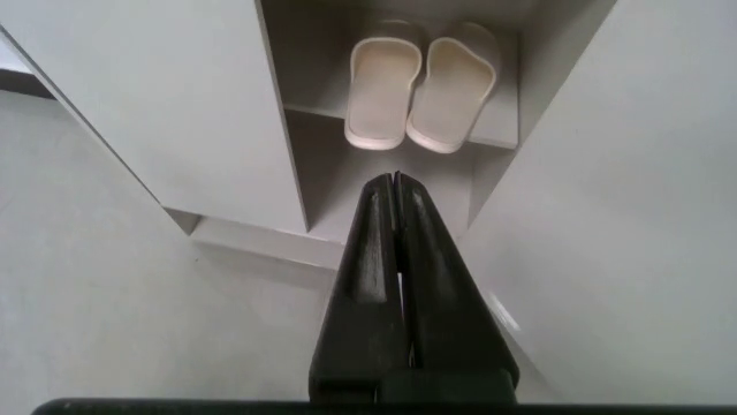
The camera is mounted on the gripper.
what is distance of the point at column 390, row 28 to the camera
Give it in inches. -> Depth: 19.5 in.
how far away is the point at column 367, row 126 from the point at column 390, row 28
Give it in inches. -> About 5.7 in, straight-line.
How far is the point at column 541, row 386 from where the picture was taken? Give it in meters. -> About 0.654 m from the camera.
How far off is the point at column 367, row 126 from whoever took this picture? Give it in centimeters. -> It's 46.0 cm away.
